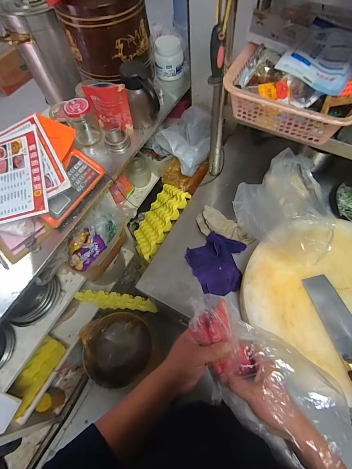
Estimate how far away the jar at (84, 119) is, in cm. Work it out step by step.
Edge pixels: (71, 99), (94, 144)
True span ≈ 17.2 cm
Span in pixels = sqrt((94 - 71)^2 + (144 - 99)^2) = 51 px
Focal length ≈ 260 px
Distance = focal length * true span / span in pixels = 260 * 17.2 / 51 = 87.7 cm
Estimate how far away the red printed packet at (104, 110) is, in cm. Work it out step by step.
Edge pixels: (82, 86), (132, 129)
True span ≈ 22.1 cm
Span in pixels = sqrt((132 - 82)^2 + (129 - 86)^2) = 66 px
Distance = focal length * true span / span in pixels = 260 * 22.1 / 66 = 87.1 cm
